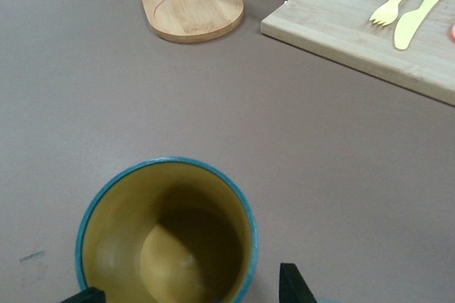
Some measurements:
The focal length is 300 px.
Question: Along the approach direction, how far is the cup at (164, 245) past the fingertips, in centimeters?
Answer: The cup at (164, 245): 4.6 centimeters.

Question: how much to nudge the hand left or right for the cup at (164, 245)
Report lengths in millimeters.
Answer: 22 millimeters left.

